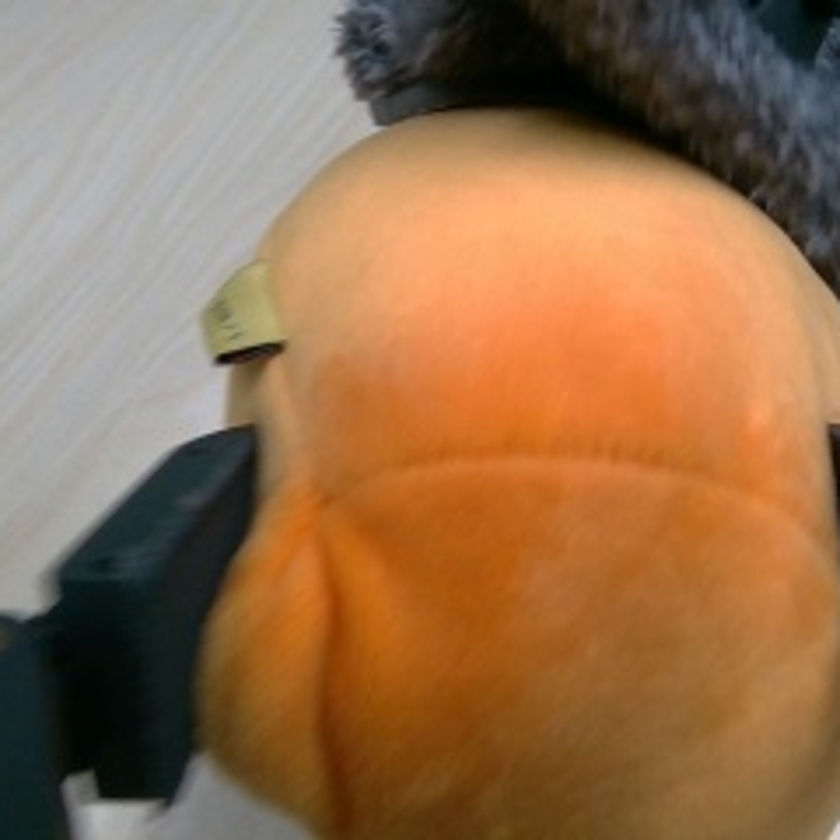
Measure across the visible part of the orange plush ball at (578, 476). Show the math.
Real span ≈ 6.2 cm
Opposite edges: (264, 476), (831, 476)
Apparent span = 831 − 264 = 567 px
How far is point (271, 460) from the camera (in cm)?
8.4
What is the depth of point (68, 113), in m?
0.343
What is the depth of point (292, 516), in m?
0.079
